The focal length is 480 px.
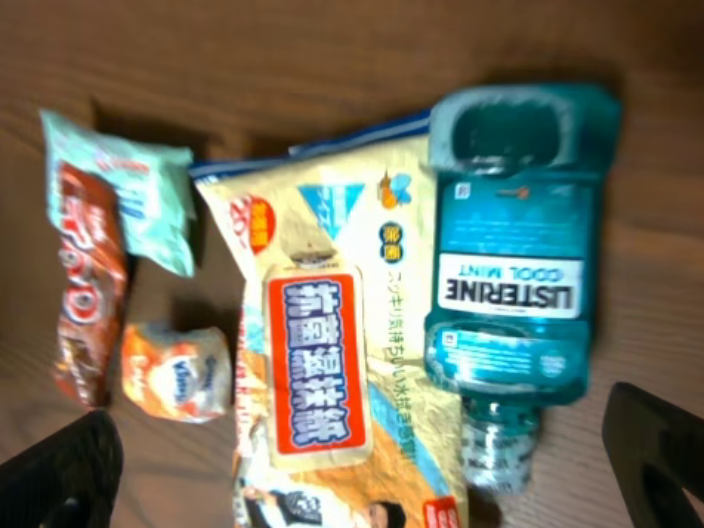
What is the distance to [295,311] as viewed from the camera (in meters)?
0.227

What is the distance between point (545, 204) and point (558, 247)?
1.8cm

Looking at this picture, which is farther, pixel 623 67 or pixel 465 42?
pixel 465 42

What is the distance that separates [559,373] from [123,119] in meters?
0.307

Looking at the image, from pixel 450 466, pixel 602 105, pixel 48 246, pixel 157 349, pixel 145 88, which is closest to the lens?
pixel 602 105

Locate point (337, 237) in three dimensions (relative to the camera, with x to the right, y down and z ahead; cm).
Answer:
(-0.7, -1.3, 23.1)

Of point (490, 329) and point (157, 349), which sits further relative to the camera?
point (157, 349)

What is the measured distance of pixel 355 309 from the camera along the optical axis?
0.230 meters

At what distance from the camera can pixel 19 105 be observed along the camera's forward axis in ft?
1.187

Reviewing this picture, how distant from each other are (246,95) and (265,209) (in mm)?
96

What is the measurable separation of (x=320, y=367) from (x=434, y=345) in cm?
5.5

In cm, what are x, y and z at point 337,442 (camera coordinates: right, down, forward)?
(-0.7, 8.4, 22.5)

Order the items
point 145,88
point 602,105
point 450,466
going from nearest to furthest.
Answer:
point 602,105
point 450,466
point 145,88

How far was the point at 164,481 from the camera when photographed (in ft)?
1.073

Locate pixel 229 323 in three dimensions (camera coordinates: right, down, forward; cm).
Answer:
(-7.6, 3.7, 29.9)

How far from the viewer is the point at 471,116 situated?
201 mm

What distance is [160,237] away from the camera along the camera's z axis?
0.290 metres

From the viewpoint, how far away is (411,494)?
22.3 cm

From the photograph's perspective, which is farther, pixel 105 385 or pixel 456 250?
pixel 105 385

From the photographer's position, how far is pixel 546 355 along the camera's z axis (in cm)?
19.6

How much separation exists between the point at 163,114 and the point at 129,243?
0.087m

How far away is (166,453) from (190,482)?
0.026m

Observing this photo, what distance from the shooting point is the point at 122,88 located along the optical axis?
32.2cm
